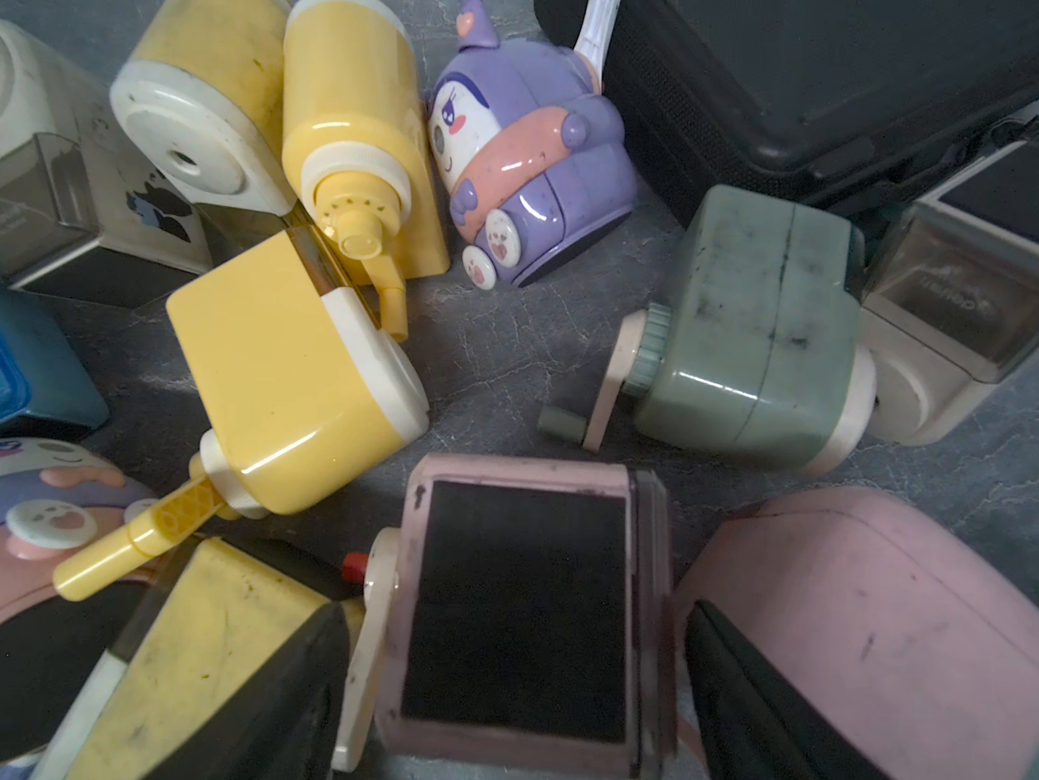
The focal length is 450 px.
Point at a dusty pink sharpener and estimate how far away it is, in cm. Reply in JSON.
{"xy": [518, 604], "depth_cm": 9.0}
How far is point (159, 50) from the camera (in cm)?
14.3
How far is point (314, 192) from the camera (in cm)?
14.8
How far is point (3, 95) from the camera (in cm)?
15.0
